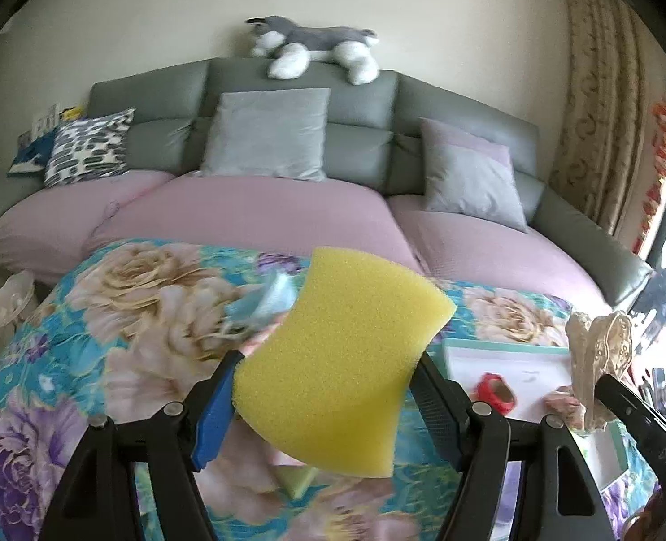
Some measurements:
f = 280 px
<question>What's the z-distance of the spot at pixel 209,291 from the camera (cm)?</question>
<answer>about 33.4 cm</answer>
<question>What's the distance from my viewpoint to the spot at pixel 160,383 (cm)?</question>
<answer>about 21.3 cm</answer>
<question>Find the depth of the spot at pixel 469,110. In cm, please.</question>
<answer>about 93.2 cm</answer>
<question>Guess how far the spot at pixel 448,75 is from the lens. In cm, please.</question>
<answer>about 101.3 cm</answer>
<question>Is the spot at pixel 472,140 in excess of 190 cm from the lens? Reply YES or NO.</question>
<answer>NO</answer>
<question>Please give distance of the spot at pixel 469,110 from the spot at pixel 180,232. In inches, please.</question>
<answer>about 46.1 in</answer>
